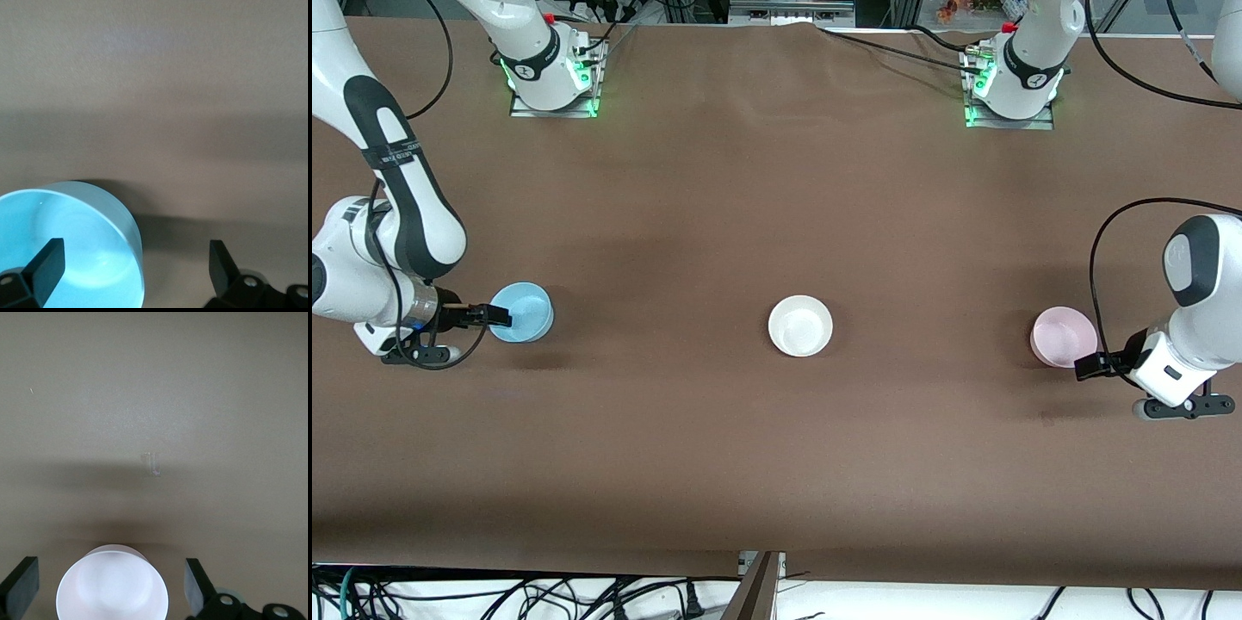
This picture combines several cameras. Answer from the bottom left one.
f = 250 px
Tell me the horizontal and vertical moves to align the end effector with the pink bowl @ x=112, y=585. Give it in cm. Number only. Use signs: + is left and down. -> 1.0, 9.4
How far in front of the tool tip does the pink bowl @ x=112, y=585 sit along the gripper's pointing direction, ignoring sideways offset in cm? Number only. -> 13.5
